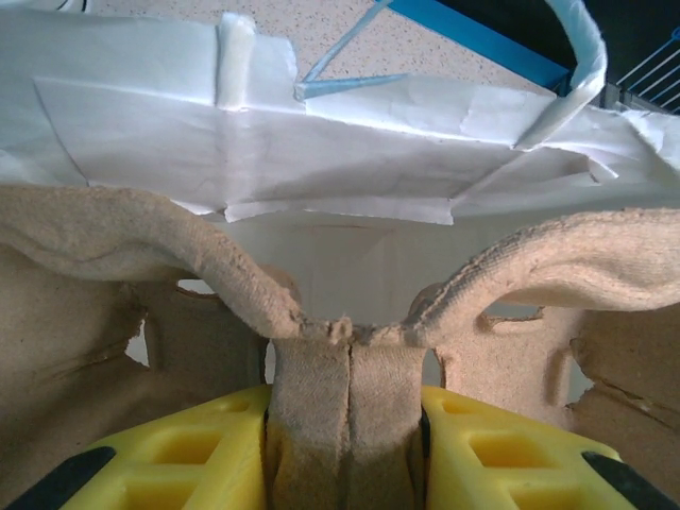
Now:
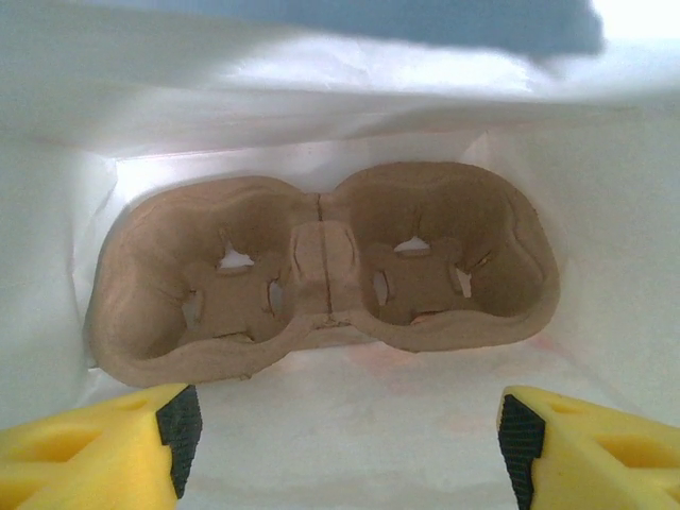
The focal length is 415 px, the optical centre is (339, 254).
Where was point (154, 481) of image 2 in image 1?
on the gripper
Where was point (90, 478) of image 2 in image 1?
on the gripper
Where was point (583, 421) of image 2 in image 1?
on the gripper
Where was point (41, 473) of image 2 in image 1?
on the gripper
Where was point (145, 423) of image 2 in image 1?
on the gripper
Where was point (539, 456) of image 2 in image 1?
on the gripper
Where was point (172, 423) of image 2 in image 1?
on the gripper
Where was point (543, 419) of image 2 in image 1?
on the gripper
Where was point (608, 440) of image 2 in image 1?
on the gripper
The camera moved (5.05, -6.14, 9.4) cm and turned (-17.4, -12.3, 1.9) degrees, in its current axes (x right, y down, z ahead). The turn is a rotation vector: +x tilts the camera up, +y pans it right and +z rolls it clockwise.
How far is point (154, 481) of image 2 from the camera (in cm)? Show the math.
In image 1: it moves with the camera, so can't triangulate
Estimated depth: about 7.5 cm
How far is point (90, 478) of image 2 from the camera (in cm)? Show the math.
In image 1: it moves with the camera, so can't triangulate
Estimated depth: about 5.7 cm
